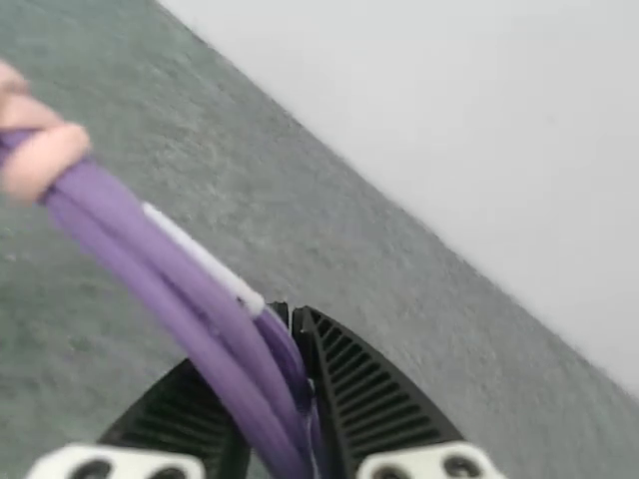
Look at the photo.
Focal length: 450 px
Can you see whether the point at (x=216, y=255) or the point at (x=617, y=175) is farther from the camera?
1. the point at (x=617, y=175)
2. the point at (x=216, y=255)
1
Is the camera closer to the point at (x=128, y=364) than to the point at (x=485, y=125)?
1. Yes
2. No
1
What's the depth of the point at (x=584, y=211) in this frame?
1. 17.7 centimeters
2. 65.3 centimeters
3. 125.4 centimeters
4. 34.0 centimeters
4
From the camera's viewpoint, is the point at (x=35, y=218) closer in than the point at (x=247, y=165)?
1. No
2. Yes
2
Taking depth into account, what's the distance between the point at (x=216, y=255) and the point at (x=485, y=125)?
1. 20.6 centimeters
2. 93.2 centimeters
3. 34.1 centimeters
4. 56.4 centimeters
1
